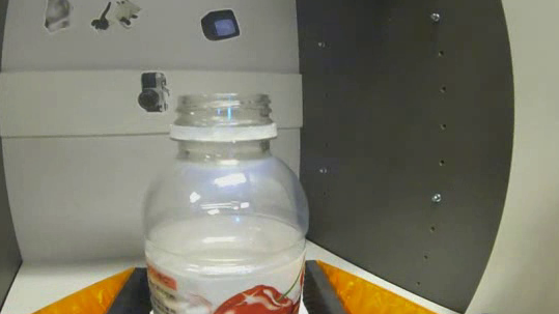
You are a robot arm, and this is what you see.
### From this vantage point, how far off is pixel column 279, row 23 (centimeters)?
Estimated at 38.8 cm.

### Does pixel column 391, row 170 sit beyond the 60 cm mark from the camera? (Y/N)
N.

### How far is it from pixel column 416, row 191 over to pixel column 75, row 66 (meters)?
Around 0.352 m.

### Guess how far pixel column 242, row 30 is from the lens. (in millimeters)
Its depth is about 365 mm.

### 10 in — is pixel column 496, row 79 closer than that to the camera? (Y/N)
Y.

